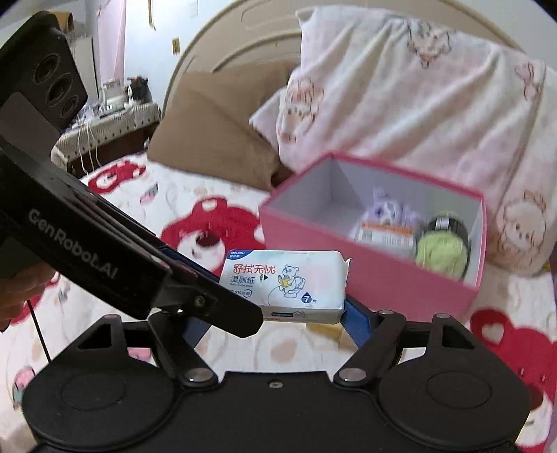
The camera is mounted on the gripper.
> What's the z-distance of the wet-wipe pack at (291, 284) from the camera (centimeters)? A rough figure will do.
Roughly 14 cm.
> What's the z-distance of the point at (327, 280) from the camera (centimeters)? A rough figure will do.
Roughly 14 cm.
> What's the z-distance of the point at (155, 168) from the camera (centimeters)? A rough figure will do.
Roughly 76 cm.
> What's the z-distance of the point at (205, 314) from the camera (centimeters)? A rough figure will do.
Roughly 10 cm.
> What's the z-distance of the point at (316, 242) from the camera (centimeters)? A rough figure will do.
Roughly 30 cm.
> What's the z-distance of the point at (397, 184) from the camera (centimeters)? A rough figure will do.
Roughly 39 cm.
